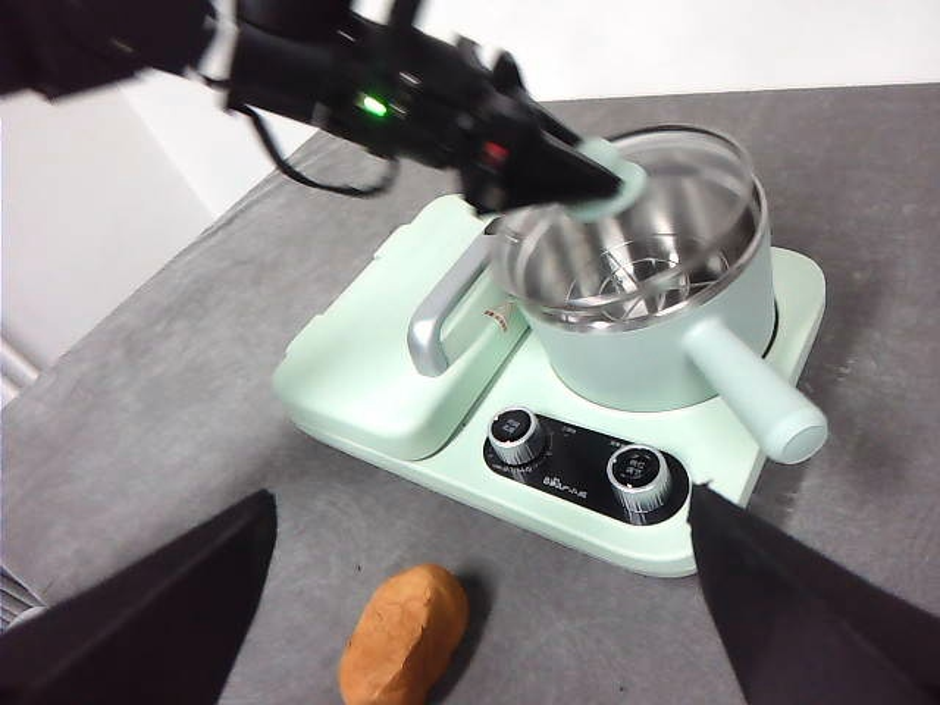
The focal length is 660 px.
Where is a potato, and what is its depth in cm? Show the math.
Pixel: (403, 642)
Edges: (360, 618), (446, 663)
Span in the image = √((446 − 360)² + (663 − 618)²) = 97 px
True span ≈ 5.7 cm
Distance from the camera = focal length × true span / span in the image = 660 × 5.7 / 97 = 38.8 cm
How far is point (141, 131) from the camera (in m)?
1.461
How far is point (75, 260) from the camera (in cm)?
138.8
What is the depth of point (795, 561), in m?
0.092
